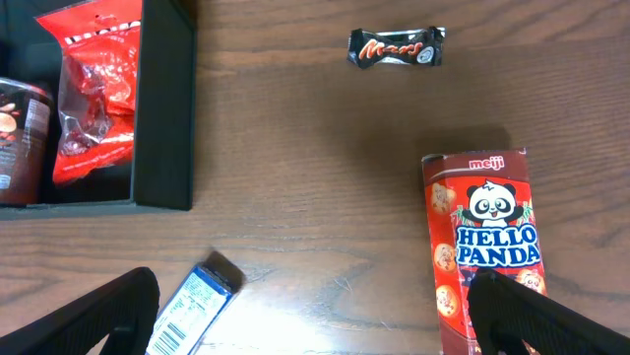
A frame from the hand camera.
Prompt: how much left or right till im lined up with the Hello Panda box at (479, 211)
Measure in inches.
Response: Right 4.6 inches

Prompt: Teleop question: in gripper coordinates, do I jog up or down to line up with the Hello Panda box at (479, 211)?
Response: Down

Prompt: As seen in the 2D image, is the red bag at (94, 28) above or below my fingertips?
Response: Above

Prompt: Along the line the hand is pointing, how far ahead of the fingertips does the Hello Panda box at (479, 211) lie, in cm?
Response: 11.9 centimeters

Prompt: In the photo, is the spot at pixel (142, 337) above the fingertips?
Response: No

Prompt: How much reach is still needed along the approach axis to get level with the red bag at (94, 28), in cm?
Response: 23.1 centimeters

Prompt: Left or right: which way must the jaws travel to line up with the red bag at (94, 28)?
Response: Left

